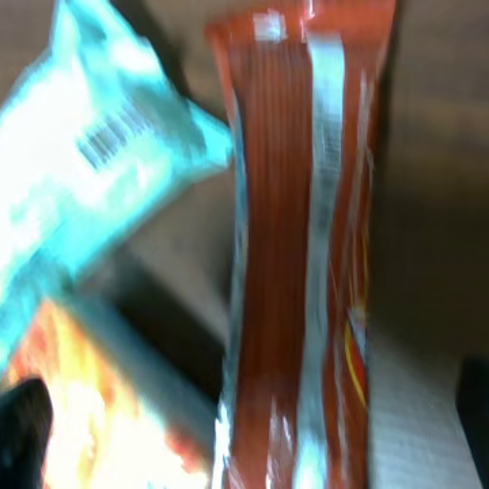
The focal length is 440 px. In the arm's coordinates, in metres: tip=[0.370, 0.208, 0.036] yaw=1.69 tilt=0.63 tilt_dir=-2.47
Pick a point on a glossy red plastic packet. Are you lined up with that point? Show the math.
Glossy red plastic packet: at (314, 34)
Spot straight below the gripper: (293, 369)
Gap right in the picture: about 0.012 m
Gap up in the picture: about 0.096 m
Picture right, in the arm's axes = (cos(yaw), sin(yaw)) = (cos(1.69), sin(1.69)) = (-0.119, 0.993)
Picture up, in the arm's axes = (-sin(yaw), cos(yaw)) = (-0.993, -0.119)
Move = gap right * picture right + gap up * picture up = 0.012 * (-0.119, 0.993) + 0.096 * (-0.993, -0.119) = (-0.097, 0.000) m
Target = tip + move = (0.370, 0.208) + (-0.097, 0.000) = (0.273, 0.208) m
Length of the move = sqrt((-0.097)^2 + 0.000^2) = 0.097 m
Lined up (within 0.02 m)? 0.097 >= 0.02, so no
